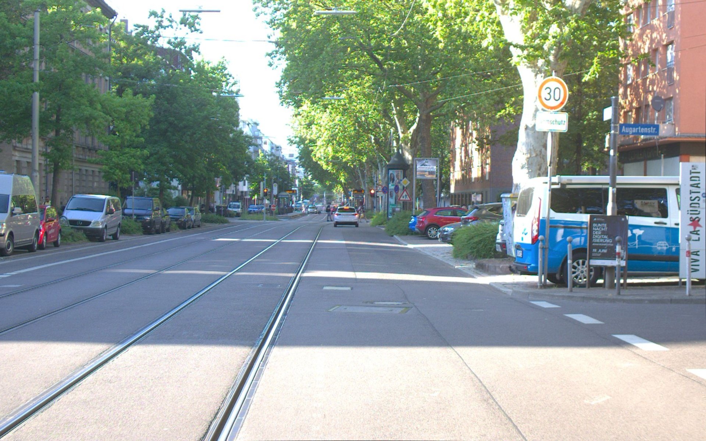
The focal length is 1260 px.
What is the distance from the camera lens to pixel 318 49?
216ft

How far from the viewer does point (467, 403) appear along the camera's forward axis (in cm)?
942

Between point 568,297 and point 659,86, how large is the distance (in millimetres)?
49516

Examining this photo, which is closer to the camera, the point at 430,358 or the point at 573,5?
the point at 430,358

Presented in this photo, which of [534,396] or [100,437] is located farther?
[534,396]

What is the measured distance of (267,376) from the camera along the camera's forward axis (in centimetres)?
1115

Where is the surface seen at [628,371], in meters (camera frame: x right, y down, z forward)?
(2.51, 1.39, 11.33)

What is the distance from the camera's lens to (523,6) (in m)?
35.6

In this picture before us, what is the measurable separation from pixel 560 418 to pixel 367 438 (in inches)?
58.5

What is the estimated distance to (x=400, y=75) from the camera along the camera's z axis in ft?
210

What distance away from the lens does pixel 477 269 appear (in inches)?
1223

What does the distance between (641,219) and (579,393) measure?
13.6m

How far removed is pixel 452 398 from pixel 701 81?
55245mm

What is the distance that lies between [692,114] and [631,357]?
51.7 metres

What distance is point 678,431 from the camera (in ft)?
27.6

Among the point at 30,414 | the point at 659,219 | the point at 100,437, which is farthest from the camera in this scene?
the point at 659,219

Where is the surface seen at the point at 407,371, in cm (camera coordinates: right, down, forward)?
(51, 138, 1129)

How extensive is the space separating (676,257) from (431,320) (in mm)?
8230

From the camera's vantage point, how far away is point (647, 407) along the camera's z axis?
31.0 ft

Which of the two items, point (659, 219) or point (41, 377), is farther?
point (659, 219)

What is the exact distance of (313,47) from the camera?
231ft

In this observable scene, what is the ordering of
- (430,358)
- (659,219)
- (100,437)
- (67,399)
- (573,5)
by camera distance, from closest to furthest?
1. (100,437)
2. (67,399)
3. (430,358)
4. (659,219)
5. (573,5)

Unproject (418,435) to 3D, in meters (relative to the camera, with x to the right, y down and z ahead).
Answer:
(0.44, 1.42, 8.22)
